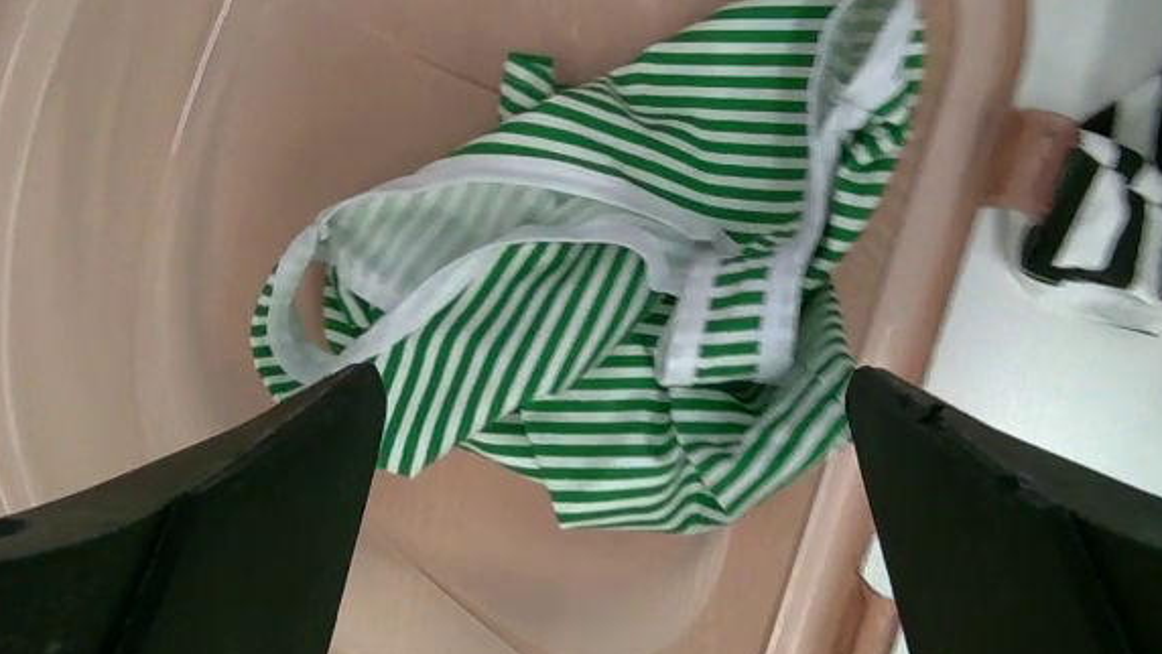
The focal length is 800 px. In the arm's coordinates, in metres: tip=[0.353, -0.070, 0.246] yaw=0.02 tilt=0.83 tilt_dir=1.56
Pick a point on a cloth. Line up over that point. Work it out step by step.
Cloth: pixel (592, 303)
Spot straight below the gripper: (612, 314)
Gap right in the image ≈ -0.008 m
Gap up in the image ≈ 0.004 m
Image right, in the arm's axes = (cos(yaw), sin(yaw)) = (cos(0.02), sin(0.02)) = (1.000, 0.020)
Image up, in the arm's axes = (-sin(yaw), cos(yaw)) = (-0.020, 1.000)
Move = gap right * image right + gap up * image up = -0.008 * (1.000, 0.020) + 0.004 * (-0.020, 1.000) = (-0.008, 0.004) m
Goal = tip + move = (0.353, -0.070) + (-0.008, 0.004) = (0.345, -0.066) m
Length of the move = sqrt((-0.008)^2 + 0.004^2) = 0.009 m
Lined up before the move (within 0.02 m)? 0.009 < 0.02, so yes
